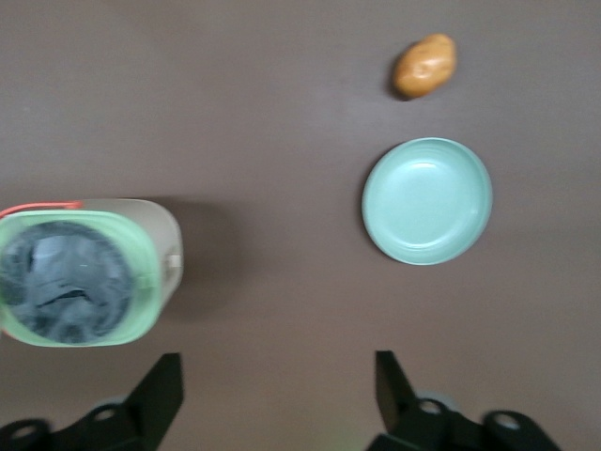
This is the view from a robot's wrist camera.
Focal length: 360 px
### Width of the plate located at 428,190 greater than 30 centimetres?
no

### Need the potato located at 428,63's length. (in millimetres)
That's around 94 millimetres.

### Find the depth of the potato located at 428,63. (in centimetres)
48.5 centimetres or so.

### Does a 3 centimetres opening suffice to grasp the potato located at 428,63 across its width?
no

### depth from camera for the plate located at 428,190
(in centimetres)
I'd say 56.9 centimetres.

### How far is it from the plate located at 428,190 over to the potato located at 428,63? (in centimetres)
Around 18.6 centimetres.

